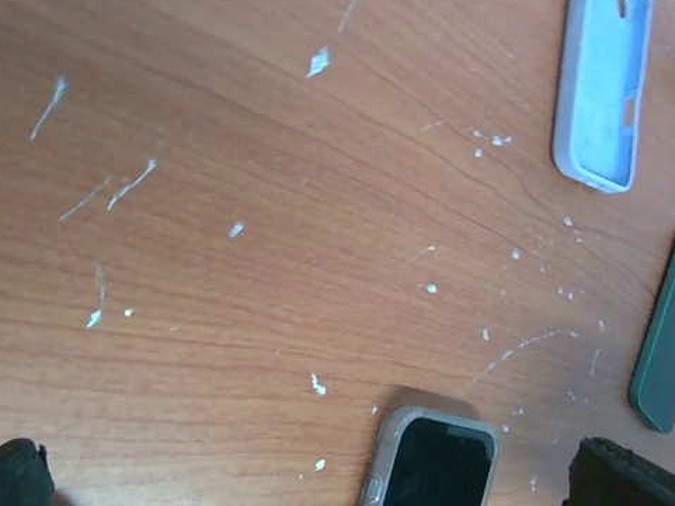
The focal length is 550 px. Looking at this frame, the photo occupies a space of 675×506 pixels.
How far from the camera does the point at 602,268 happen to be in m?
0.357

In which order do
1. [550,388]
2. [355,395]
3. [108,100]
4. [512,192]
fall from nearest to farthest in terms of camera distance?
[108,100]
[355,395]
[512,192]
[550,388]

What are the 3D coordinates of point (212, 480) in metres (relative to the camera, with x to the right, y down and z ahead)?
(-0.042, 0.076, 0.179)

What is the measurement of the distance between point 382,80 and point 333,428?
0.460 ft

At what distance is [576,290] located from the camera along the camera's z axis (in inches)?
13.19

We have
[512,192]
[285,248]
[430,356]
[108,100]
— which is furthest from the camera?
[512,192]

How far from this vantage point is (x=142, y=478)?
163mm

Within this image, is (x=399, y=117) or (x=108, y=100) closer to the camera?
(x=108, y=100)

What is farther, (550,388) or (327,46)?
(550,388)

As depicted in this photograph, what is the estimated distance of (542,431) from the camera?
1.040ft

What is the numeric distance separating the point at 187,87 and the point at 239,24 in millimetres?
30

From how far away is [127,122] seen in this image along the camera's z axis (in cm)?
15.8

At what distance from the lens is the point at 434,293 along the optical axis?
25.0cm

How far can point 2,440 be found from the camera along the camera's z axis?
137 millimetres

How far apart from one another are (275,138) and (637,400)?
1.084ft

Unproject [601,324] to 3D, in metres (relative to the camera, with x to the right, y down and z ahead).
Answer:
(0.168, 0.046, 0.359)

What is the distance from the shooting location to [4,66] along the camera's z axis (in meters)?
0.136

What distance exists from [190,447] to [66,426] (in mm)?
41

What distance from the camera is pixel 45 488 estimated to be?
0.294 ft

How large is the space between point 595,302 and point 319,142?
0.768 feet

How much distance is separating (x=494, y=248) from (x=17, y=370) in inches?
8.58

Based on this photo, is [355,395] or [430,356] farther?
[430,356]

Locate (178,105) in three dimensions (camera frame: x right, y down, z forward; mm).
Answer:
(-49, -46, 168)
